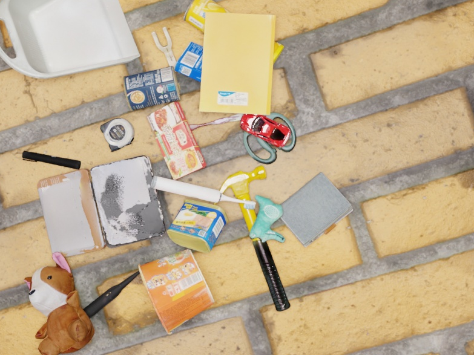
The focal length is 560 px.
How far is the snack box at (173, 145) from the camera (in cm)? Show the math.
Edge pixels: (161, 107), (190, 173)
True span across the line of sight ≈ 15.3 cm
Span in the image = √((190 − 161)² + (173 − 107)²) = 72 px
Depth = focal length × true span / span in the image = 560 × 15.3 / 72 = 119.0 cm
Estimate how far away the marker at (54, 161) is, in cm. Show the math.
Edge pixels: (21, 154), (81, 165)
True span across the line of sight ≈ 13.3 cm
Span in the image = √((81 − 21)² + (165 − 154)²) = 61 px
Depth = focal length × true span / span in the image = 560 × 13.3 / 61 = 122.1 cm
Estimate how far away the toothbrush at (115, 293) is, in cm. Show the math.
Edge pixels: (86, 314), (139, 271)
True span across the line of sight ≈ 14.7 cm
Span in the image = √((139 − 86)² + (314 − 271)²) = 68 px
Depth = focal length × true span / span in the image = 560 × 14.7 / 68 = 121.1 cm
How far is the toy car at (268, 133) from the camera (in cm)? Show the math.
Edge pixels: (241, 117), (288, 139)
True span across the line of sight ≈ 10.8 cm
Span in the image = √((288 − 241)² + (139 − 117)²) = 52 px
Depth = focal length × true span / span in the image = 560 × 10.8 / 52 = 116.3 cm
